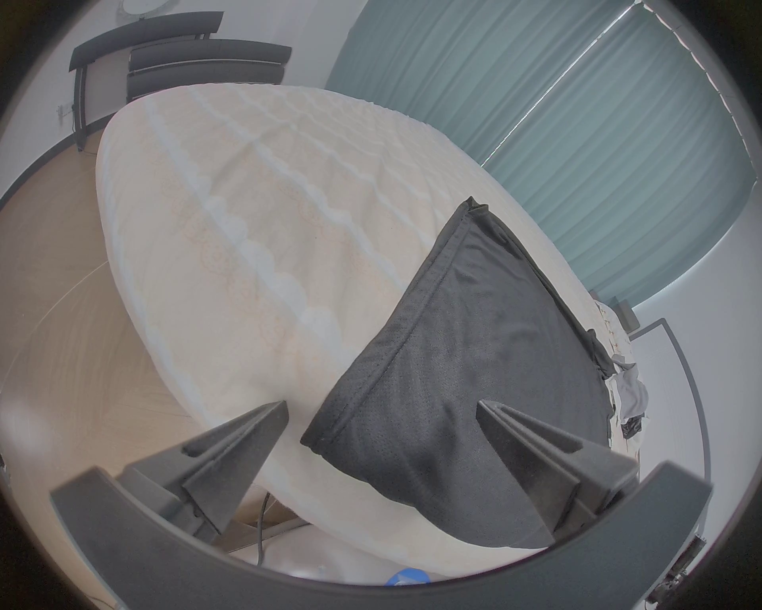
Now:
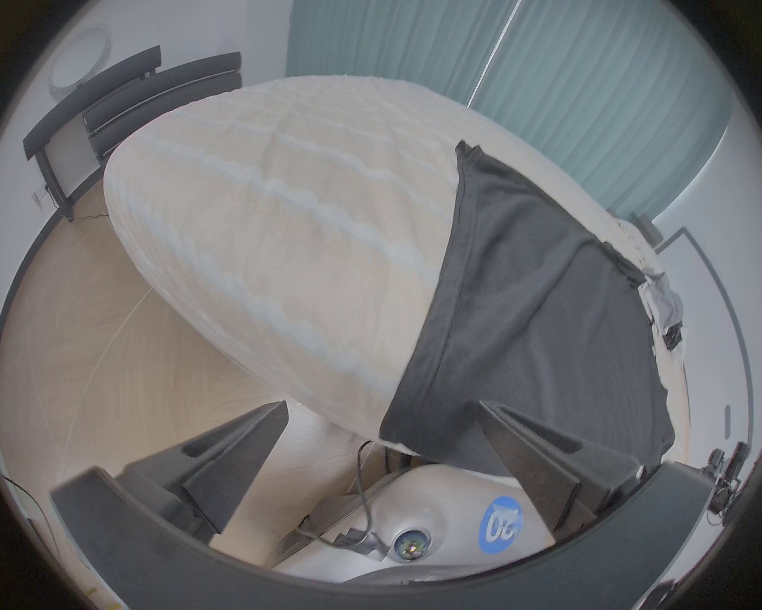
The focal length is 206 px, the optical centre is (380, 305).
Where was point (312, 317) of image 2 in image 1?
[192, 372]
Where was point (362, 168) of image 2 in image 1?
[321, 204]
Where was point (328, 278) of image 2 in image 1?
[216, 333]
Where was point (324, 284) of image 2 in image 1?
[211, 340]
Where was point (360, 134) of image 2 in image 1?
[343, 166]
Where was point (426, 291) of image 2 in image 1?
[325, 378]
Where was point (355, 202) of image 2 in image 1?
[290, 245]
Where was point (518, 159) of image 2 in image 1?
[513, 228]
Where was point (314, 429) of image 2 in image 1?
hidden
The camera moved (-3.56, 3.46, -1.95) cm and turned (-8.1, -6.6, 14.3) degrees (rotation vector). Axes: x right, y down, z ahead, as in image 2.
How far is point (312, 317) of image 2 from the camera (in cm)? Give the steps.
Match in image 1: (192, 372)
Lens distortion: too large to triangulate
Depth by eye ~ 11.0 cm
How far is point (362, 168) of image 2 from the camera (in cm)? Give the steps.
Match in image 1: (321, 204)
Lens distortion: too large to triangulate
Depth by eye ~ 16.9 cm
